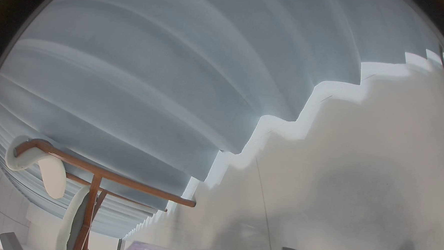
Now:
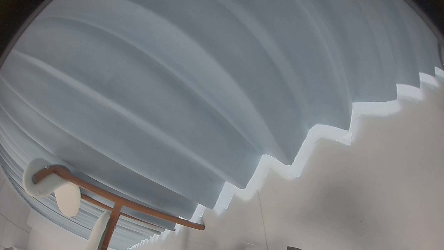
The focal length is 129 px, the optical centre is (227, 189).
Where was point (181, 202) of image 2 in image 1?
[171, 175]
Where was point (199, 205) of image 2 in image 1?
[192, 179]
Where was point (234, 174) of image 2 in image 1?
[228, 134]
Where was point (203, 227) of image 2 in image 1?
[193, 204]
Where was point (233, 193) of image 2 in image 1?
[228, 163]
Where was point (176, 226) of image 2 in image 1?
[168, 205]
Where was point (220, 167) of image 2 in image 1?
[210, 125]
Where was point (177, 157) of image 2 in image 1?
[163, 119]
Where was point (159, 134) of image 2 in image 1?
[137, 85]
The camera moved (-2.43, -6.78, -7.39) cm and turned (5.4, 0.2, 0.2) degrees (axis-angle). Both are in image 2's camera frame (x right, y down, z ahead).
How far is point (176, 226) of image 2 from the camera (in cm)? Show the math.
In image 1: (168, 205)
Lens distortion: small
Corrected for the turn = (168, 205) rotated by (-5.4, -0.2, -0.2) degrees = (167, 218)
Disparity in x = 167 - 176 = -9 px, too small to triangulate
Depth by eye: about 82.4 cm
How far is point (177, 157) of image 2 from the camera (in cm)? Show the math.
In image 1: (163, 119)
Lens distortion: too large to triangulate
Depth by eye: about 43.9 cm
